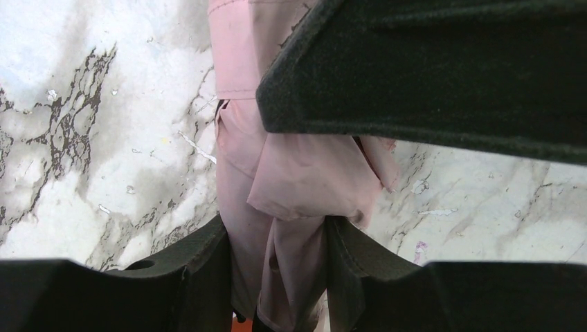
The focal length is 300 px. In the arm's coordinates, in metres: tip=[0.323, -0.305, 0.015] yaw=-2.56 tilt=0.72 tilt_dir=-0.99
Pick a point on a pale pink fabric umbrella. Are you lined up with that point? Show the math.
Pale pink fabric umbrella: pixel (294, 179)
Spot straight below the gripper: (281, 207)
Error right in the picture ≈ 0.006 m
Error up in the picture ≈ 0.024 m
Picture right, in the arm's axes = (cos(yaw), sin(yaw)) = (cos(-2.56), sin(-2.56)) = (-0.836, -0.549)
Picture up, in the arm's axes = (-sin(yaw), cos(yaw)) = (0.549, -0.836)
Move = error right * picture right + error up * picture up = 0.006 * (-0.836, -0.549) + 0.024 * (0.549, -0.836) = (0.008, -0.023) m
Target = tip + move = (0.323, -0.305) + (0.008, -0.023) = (0.331, -0.328) m
Length of the move = sqrt(0.008^2 + (-0.023)^2) = 0.024 m
Lined up (within 0.02 m)? 0.024 >= 0.02, so no
